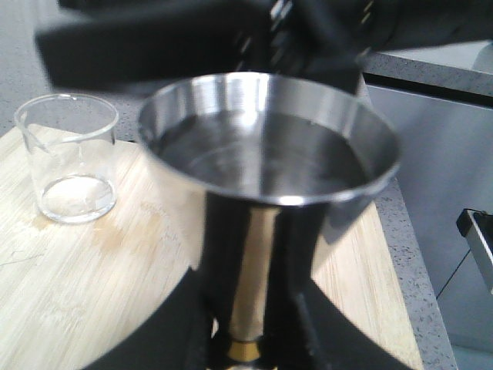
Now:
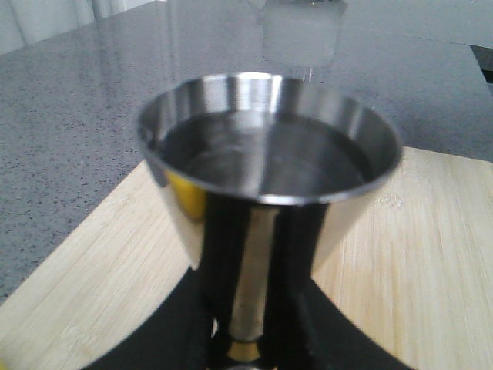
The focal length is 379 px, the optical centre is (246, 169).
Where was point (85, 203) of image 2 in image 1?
out of view
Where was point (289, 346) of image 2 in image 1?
on the gripper
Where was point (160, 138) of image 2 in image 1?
moved
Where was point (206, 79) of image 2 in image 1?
moved
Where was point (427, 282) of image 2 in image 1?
hidden
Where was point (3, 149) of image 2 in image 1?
out of view
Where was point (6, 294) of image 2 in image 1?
out of view
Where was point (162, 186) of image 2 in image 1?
moved
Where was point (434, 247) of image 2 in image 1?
hidden
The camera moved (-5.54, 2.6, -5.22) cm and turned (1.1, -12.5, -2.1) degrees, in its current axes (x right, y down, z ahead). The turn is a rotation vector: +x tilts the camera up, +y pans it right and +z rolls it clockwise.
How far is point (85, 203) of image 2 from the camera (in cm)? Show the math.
In image 1: out of view, so can't triangulate
Estimated depth ≈ 28.1 cm
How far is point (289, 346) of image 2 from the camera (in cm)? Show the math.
In image 1: it moves with the camera, so can't triangulate
Estimated depth ≈ 7.1 cm
